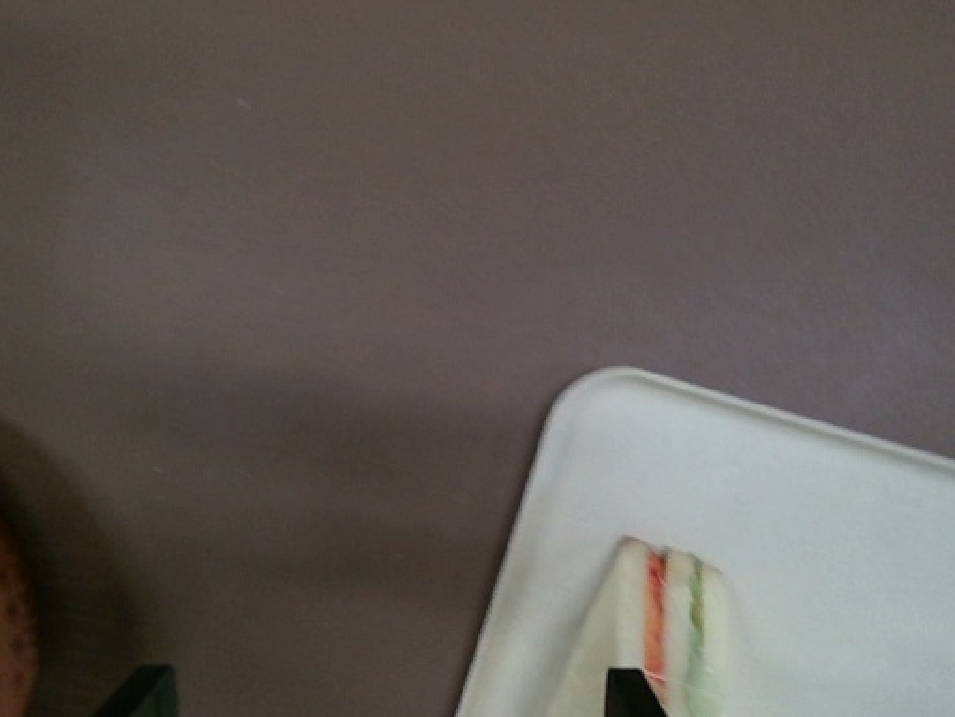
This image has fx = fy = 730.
### Locate the tray with one point.
[899, 547]

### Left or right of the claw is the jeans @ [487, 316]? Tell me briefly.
I don't see any jeans in this image.

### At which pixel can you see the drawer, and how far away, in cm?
I can't see the drawer here.

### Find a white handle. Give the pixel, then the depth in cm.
This image doesn't seem to have a white handle in it.

### Find the sandwich and give the pixel.
[655, 625]

